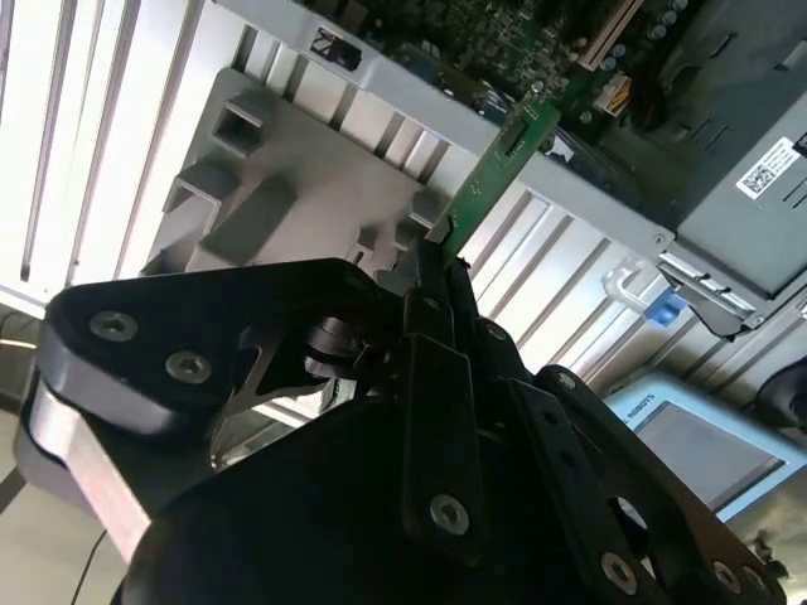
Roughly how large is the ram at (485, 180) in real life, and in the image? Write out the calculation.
Actual size ≈ 5.3 cm
Edges: (439, 241), (545, 102)
Apparent size = sqrt((545 - 439)^2 + (241 - 102)^2) = 175 px
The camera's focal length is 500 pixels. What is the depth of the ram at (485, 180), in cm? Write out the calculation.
Distance = focal length * actual size / apparent size = 500 * 5.3 / 175 = 15.1 cm
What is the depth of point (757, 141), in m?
0.214
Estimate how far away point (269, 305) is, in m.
0.096
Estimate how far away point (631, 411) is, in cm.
45.8
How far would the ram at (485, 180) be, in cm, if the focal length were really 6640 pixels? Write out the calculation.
Distance = focal length * actual size / apparent size = 6640 * 5.3 / 175 = 201.1 cm
